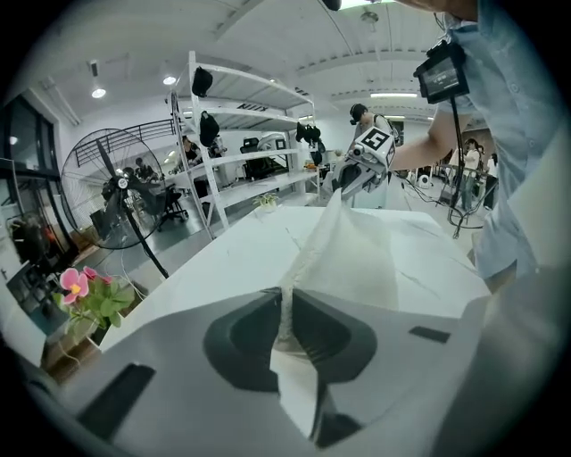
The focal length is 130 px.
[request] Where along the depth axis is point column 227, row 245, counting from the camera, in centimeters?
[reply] Depth: 35.9 centimetres.
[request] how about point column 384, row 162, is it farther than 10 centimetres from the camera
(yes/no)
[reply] Yes.
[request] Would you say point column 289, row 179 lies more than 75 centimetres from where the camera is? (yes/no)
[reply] Yes.
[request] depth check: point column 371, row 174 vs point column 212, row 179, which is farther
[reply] It's point column 212, row 179.
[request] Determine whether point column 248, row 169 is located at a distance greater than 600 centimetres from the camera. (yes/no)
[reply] No.
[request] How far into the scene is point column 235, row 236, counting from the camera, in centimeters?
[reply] Looks like 40.1 centimetres.
